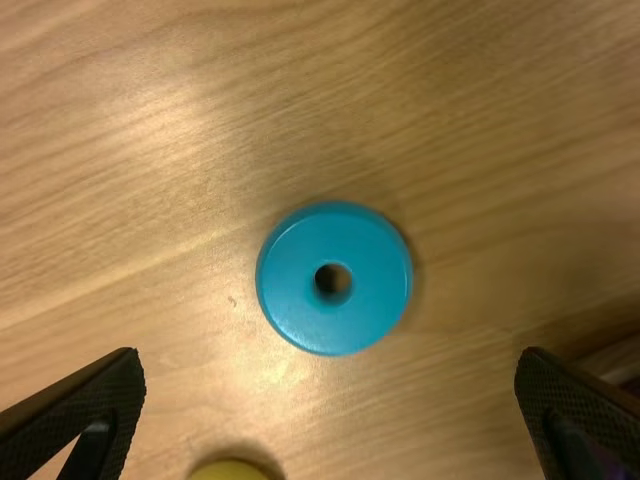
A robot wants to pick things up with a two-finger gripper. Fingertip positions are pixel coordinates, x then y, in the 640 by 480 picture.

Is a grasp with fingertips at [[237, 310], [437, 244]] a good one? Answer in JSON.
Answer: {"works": true}

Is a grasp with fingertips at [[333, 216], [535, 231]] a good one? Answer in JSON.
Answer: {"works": false, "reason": "finger_hits_object"}

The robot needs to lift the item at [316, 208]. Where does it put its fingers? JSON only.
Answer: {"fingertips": [[236, 269], [433, 280]]}

